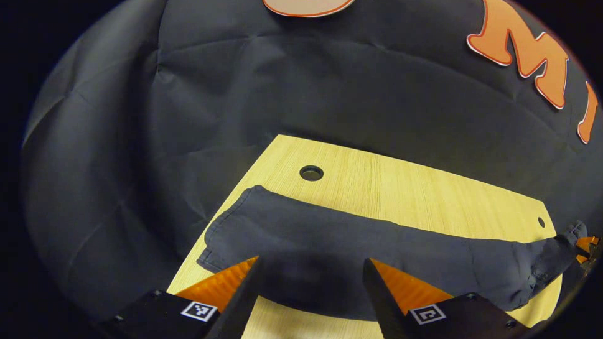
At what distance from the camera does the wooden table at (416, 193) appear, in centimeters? 34.5 cm from the camera.
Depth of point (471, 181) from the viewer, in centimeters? It's roughly 38.0 cm from the lens.
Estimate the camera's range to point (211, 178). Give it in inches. 20.6 in from the camera.
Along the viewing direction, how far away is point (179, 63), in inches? Maybe 12.7 in.
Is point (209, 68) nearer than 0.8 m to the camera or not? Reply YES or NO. YES.
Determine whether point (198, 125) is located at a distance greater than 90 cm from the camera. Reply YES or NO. NO.
